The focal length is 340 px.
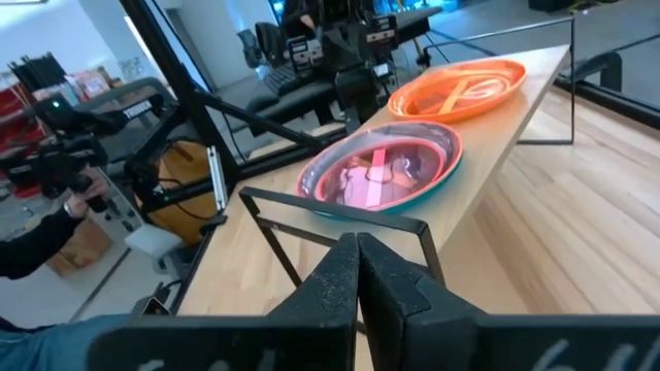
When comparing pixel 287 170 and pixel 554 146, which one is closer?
pixel 554 146

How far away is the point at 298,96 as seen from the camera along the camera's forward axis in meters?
1.06

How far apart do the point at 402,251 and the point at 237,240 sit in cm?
43.5

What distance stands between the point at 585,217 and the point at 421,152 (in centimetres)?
21.8

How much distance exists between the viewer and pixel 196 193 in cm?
84.5

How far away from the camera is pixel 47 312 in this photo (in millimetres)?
2174

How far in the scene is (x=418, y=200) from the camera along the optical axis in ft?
0.86

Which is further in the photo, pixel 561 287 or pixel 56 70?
pixel 56 70

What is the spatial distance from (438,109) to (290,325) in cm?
41.2

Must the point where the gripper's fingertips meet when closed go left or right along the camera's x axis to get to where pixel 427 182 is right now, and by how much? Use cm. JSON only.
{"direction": "right", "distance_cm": 7.4}

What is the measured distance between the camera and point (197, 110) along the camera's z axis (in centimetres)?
73.1

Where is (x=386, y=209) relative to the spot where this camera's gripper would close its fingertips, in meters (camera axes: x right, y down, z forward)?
(0.036, -0.001, 0.154)

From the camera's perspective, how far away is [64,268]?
2549 mm

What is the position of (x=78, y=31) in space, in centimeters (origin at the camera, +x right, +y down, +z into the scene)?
(-263.0, -165.6, 351.5)

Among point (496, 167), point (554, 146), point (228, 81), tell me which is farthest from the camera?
point (228, 81)

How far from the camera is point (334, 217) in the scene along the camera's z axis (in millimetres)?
289

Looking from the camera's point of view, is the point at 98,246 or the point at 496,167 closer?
the point at 496,167

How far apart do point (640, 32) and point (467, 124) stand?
342.7 centimetres

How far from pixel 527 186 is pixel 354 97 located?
40.8 cm

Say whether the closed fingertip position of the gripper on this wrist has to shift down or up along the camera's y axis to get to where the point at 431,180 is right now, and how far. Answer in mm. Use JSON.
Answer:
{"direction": "up", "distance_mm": 24}

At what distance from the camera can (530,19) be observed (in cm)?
347.7

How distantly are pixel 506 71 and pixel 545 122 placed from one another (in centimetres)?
22.8

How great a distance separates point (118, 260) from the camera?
2.45 m

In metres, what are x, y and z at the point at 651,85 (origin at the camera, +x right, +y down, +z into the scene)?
(1.950, -0.618, 2.001)

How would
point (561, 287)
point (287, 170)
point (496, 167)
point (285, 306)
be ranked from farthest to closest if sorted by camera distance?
point (287, 170), point (561, 287), point (496, 167), point (285, 306)

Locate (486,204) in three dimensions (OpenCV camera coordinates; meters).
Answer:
(0.216, 0.023, 0.454)

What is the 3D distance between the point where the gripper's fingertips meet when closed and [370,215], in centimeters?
11.7
